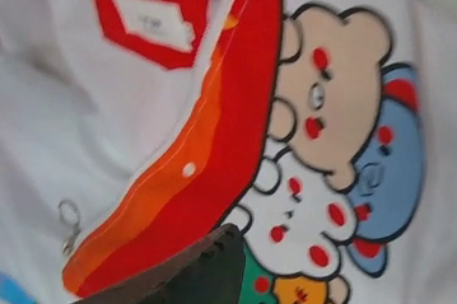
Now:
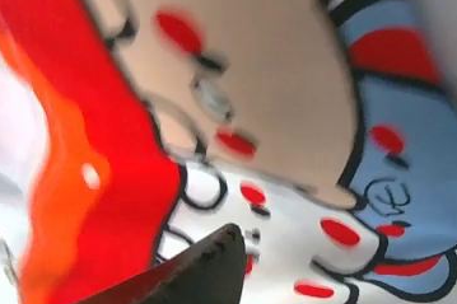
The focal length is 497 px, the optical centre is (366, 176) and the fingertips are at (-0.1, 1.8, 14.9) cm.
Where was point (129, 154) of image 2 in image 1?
[234, 147]
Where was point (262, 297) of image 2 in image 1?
[284, 260]
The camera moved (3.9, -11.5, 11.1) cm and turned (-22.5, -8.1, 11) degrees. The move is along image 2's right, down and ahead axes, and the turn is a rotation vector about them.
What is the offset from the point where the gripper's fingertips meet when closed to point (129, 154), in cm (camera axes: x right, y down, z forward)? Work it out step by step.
Same point in image 1: (234, 147)
Lens distortion: small
Without the rotation = (234, 147) rotated by (22.5, 8.1, -11) degrees = (275, -37)
Shift in y = -37 - 154 = -191 px
Pixels from centre = -37 - 176 = -213 px
Depth = (focal length × move down - pixels from centre × move ahead) / shift = (497 × (-11.5) - (-213) × 11.1) / (-191) = (-5715.5 - (-2364.3)) / (-191) = -3351.2 / (-191) = 17.5 cm
Right of the camera = (x - centre x) × depth / focal length = (129 - 366) × 17.5 / 497 = -8.3 cm
Down from the camera = (y - centre y) × depth / focal length = (154 - 176) × 17.5 / 497 = -0.8 cm
Offset = (right, down, depth) - fingertips = (-8.3, -0.8, 17.5) - (-0.1, 1.8, 14.9) = (-8.2, -2.6, 2.6) cm
Between the fingers? no
